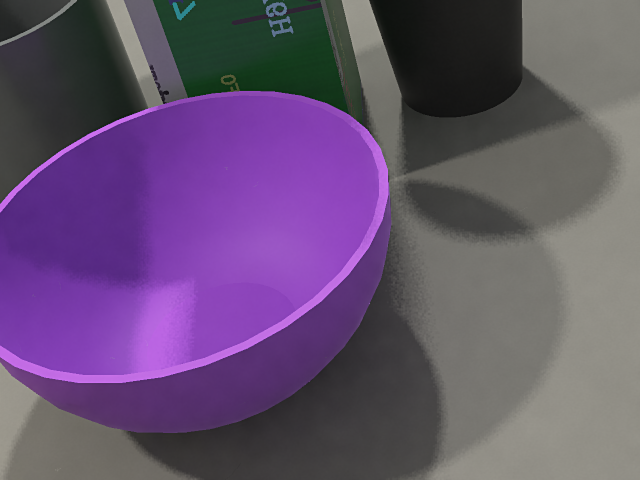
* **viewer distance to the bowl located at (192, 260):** 0.423 meters
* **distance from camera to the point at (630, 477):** 0.317 meters
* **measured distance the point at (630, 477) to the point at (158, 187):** 0.204 meters
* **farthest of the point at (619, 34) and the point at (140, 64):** the point at (140, 64)
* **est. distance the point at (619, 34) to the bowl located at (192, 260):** 0.217 meters
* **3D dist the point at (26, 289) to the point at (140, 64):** 0.211 meters
